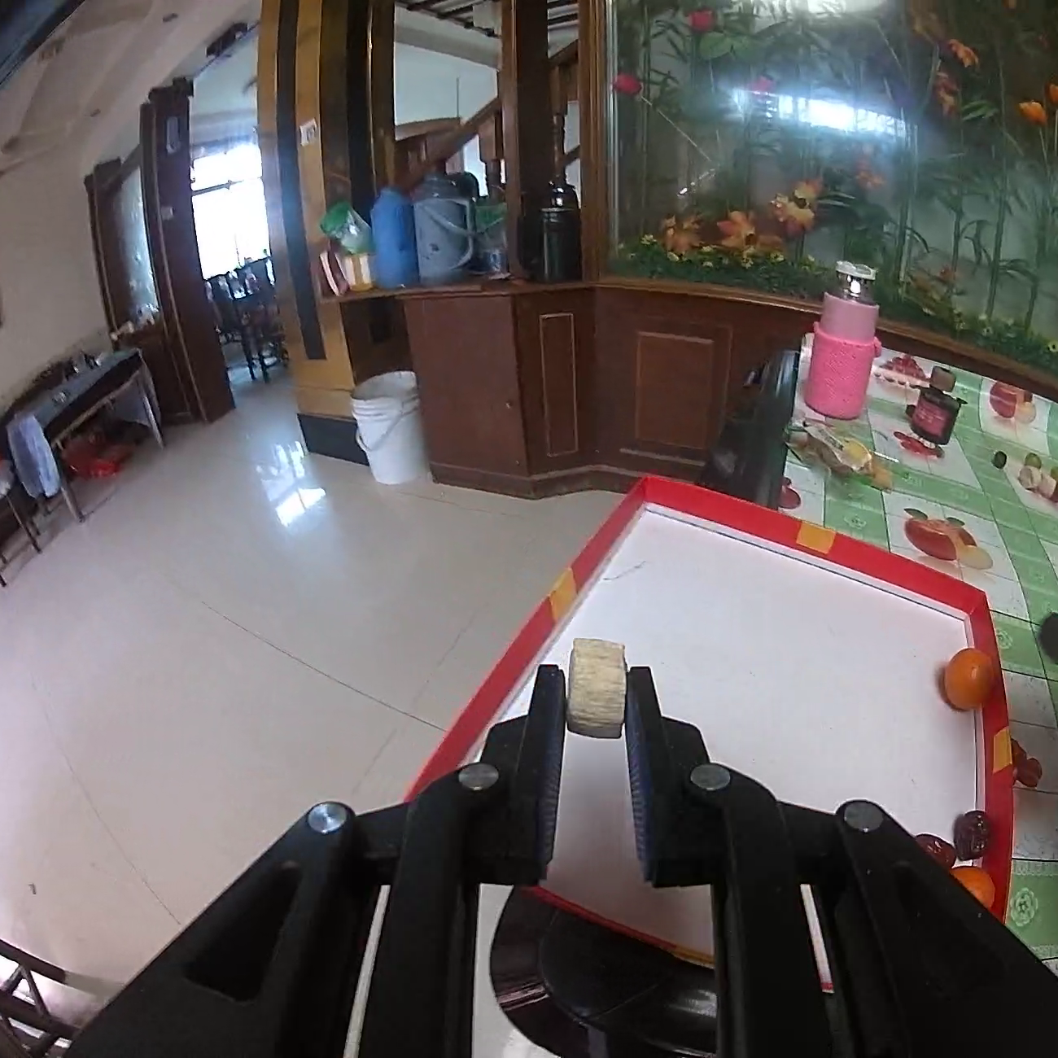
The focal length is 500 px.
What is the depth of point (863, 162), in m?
0.892
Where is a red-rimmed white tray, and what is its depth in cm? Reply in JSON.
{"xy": [762, 522], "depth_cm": 32.0}
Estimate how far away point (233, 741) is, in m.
0.945
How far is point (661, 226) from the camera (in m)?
1.228
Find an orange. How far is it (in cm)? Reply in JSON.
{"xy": [968, 678], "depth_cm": 21.5}
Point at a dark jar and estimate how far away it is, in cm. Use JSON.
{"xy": [935, 413], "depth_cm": 48.4}
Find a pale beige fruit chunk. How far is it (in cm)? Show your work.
Pixel: (597, 688)
Edge pixels: (593, 737), (599, 640)
Span in pixels = sqrt((599 - 593)**2 + (737 - 640)**2) = 97 px
Physical span ~ 2.4 cm
Distance from the camera = focal length * physical span / span in pixels = 500 * 2.4 / 97 = 12.4 cm
